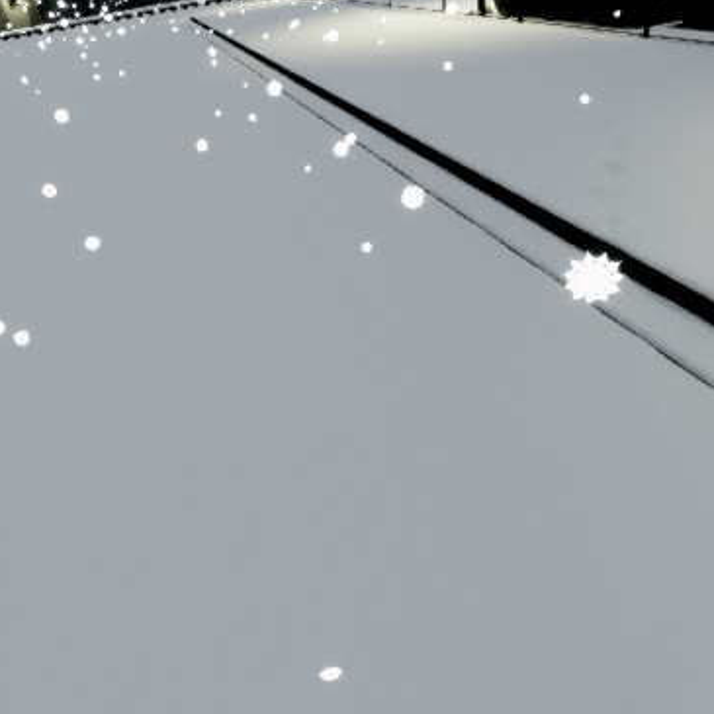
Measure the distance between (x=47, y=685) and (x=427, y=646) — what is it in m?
1.66

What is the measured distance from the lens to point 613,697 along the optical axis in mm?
2388

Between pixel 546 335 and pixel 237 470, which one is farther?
pixel 546 335

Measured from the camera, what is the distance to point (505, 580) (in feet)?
9.41

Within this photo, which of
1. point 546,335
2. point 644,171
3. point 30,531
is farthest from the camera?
point 644,171

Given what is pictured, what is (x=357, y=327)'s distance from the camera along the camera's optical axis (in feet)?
16.2

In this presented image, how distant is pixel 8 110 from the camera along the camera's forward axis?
1626 cm

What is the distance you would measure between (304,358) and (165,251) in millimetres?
2930

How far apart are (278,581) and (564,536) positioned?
55.1 inches

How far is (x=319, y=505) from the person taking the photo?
334 cm

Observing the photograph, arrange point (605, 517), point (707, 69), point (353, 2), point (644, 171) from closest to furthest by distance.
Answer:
1. point (605, 517)
2. point (644, 171)
3. point (707, 69)
4. point (353, 2)

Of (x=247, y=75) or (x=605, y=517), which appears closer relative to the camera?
(x=605, y=517)

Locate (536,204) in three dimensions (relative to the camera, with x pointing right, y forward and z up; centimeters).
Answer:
(163, 604, 138)

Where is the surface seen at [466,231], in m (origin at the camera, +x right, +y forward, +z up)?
(1.04, 6.32, 1.20)

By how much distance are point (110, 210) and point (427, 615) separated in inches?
283

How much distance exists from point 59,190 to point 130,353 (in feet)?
18.4

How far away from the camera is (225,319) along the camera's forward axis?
5.25 metres

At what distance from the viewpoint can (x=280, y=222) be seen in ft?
23.3

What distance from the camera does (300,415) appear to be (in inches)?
159

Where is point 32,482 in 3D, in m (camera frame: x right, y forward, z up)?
(-2.02, 3.69, -0.78)

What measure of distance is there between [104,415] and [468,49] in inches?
483

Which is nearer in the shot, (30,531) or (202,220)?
(30,531)

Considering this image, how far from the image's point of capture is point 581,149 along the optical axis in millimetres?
7251
